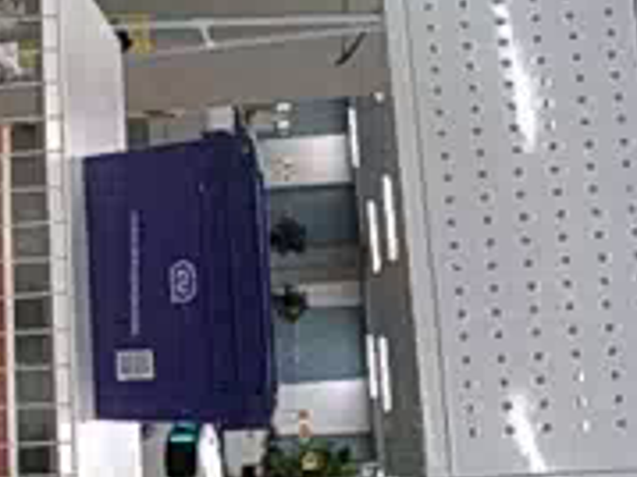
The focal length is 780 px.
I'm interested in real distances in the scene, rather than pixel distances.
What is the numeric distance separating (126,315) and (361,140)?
6.952 metres

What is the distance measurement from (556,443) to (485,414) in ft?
0.163

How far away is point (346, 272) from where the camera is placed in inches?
365.07

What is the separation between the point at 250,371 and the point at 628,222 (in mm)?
894

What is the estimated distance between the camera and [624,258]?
22.26 inches

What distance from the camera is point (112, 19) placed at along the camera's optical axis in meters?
2.305

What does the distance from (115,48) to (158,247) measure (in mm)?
608

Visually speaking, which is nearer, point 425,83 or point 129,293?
point 425,83

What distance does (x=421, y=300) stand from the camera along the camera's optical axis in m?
0.557

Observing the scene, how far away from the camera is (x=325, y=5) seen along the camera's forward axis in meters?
2.337

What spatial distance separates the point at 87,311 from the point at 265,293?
332 millimetres

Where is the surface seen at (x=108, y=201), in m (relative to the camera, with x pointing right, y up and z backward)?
(-0.396, 0.070, -1.406)

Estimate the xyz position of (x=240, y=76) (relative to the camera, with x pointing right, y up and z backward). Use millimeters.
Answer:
(-294, 588, -2791)

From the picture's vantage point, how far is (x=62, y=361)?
1237 mm

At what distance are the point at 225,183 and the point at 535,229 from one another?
0.891 m

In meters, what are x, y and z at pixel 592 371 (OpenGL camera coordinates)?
(0.182, -0.091, -0.555)

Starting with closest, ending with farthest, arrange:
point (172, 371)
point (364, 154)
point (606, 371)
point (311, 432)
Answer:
point (606, 371) → point (172, 371) → point (364, 154) → point (311, 432)

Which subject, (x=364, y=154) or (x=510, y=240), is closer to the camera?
(x=510, y=240)

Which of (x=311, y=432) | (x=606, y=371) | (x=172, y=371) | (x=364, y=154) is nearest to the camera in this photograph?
(x=606, y=371)

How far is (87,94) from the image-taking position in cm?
147.2

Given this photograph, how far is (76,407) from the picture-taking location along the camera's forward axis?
4.179 feet

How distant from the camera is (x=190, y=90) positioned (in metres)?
2.876

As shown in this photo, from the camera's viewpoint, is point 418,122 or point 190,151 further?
point 190,151
